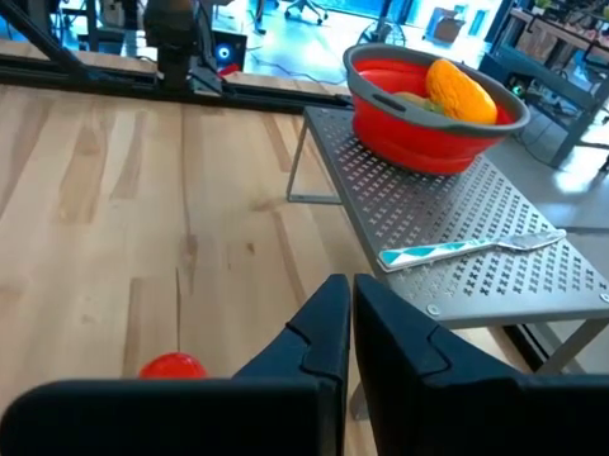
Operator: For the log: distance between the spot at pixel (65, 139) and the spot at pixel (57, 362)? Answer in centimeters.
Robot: 35.5 centimeters
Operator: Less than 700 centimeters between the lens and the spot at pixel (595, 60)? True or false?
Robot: True
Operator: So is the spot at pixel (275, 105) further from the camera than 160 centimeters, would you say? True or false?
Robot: False
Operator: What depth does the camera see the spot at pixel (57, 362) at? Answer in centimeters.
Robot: 33.7 centimeters
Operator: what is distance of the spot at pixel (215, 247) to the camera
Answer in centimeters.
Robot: 47.6 centimeters
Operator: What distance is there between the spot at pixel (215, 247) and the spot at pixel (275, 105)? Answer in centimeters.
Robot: 40.3 centimeters
